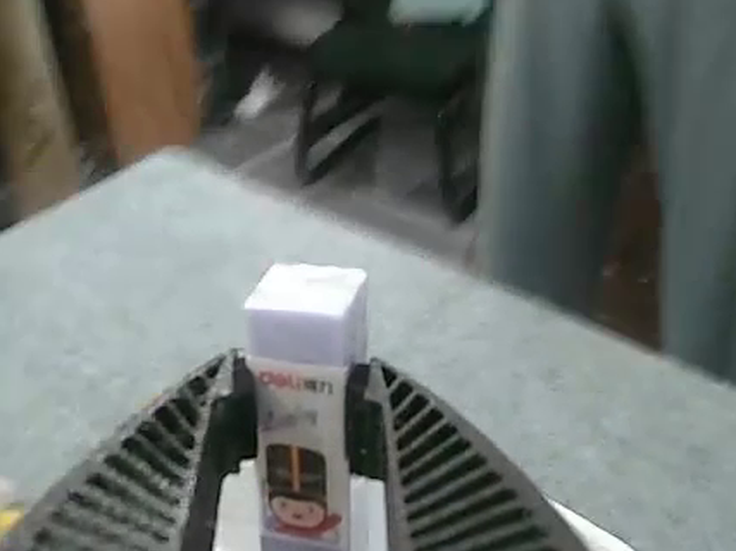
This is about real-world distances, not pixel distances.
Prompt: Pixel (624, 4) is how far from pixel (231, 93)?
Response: Somewhere around 171 centimetres.

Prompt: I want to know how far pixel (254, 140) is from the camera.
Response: Somewhere near 207 centimetres.

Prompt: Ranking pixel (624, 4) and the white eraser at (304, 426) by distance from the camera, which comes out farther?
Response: The more distant is pixel (624, 4).

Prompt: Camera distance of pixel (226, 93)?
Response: Pixel (226, 93) sits about 226 centimetres away.

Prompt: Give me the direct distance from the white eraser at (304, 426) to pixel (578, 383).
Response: About 46 centimetres, straight-line.

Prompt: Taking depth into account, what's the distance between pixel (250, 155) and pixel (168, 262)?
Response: It comes to 137 centimetres.

